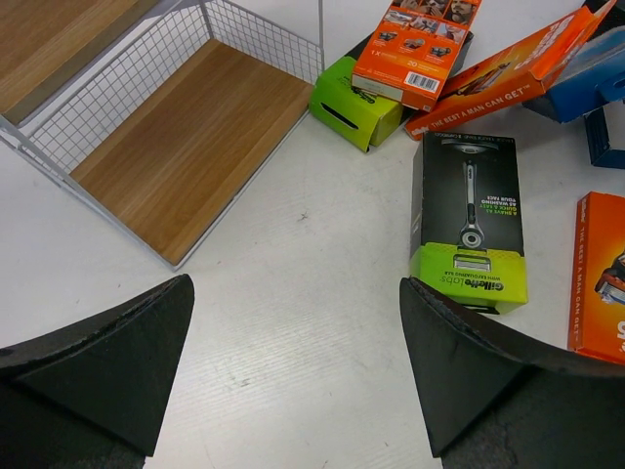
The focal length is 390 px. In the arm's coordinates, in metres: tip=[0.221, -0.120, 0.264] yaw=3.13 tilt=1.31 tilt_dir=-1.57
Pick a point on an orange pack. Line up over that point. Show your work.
Orange pack: pixel (404, 63)
Going straight down, the gripper lands at: (317, 361)
Error right in the picture ≈ 0.098 m
Error up in the picture ≈ 0.305 m
Picture right, in the arm's axes = (cos(yaw), sin(yaw)) = (cos(3.13), sin(3.13)) = (-1.000, 0.012)
Picture up, in the arm's axes = (-sin(yaw), cos(yaw)) = (-0.012, -1.000)
Move = error right · picture right + error up · picture up = 0.098 · (-1.000, 0.012) + 0.305 · (-0.012, -1.000) = (-0.102, -0.304) m
Target = tip + move = (0.221, -0.120) + (-0.102, -0.304) = (0.119, -0.424) m
Distance to move = √((-0.102)² + (-0.304)²) = 0.321 m
Lined up before the move (within 0.02 m)? 0.321 ≥ 0.02, so no
